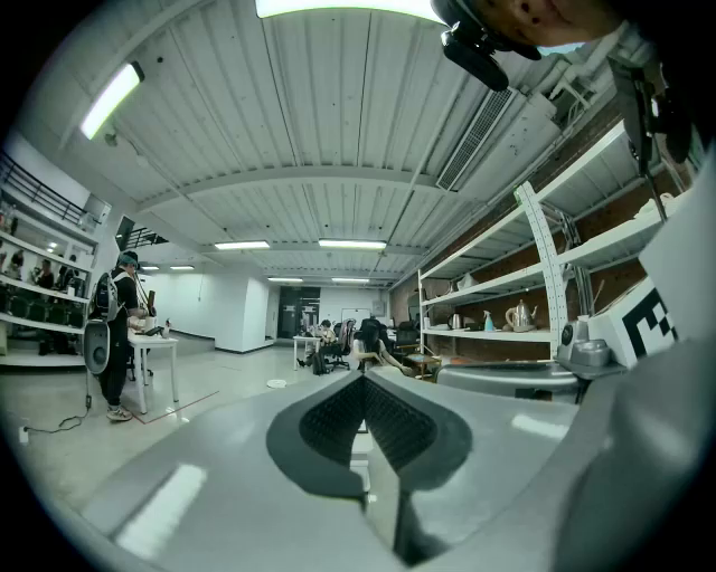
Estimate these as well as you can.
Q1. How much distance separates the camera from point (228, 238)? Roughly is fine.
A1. about 3.2 meters

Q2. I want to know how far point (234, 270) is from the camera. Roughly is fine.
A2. about 4.5 meters

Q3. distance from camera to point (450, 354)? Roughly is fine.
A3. about 2.5 meters

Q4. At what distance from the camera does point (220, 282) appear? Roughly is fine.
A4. about 4.4 meters

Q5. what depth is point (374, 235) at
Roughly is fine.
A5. about 3.3 meters

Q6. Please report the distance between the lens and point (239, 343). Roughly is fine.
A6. about 4.1 meters

